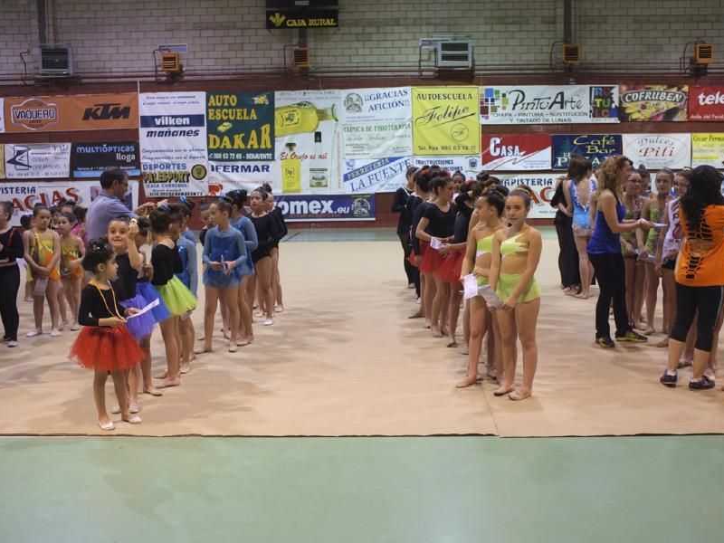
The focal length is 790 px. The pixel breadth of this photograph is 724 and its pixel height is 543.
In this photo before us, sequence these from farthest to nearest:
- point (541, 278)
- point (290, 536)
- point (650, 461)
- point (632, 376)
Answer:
point (541, 278), point (632, 376), point (650, 461), point (290, 536)

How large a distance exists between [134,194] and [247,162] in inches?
108

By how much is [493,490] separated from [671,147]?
52.0 feet

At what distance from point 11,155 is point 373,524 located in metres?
17.4

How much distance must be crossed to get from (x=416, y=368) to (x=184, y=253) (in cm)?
217

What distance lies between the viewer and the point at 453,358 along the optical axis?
695cm

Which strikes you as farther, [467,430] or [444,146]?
[444,146]

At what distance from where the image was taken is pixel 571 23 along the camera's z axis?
59.9 feet

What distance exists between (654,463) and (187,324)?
152 inches

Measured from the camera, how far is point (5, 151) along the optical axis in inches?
732

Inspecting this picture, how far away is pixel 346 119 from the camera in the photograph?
18496 millimetres

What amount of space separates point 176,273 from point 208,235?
2.57ft

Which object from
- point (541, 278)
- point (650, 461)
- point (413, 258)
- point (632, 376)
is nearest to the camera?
point (650, 461)

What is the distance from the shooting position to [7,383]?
6526mm

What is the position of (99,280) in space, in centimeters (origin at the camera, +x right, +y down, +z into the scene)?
(-169, 6, 513)

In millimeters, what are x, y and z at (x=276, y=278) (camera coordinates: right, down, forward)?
(-1011, 80, 9382)

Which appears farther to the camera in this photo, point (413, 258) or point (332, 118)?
point (332, 118)

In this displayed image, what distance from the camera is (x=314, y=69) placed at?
61.0 feet

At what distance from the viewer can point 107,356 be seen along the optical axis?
5062 millimetres

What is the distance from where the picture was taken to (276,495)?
4127 millimetres

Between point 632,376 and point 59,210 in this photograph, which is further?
point 59,210

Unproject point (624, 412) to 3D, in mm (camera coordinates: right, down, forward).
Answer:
(1782, 954, 5328)

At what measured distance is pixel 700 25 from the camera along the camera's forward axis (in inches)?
717
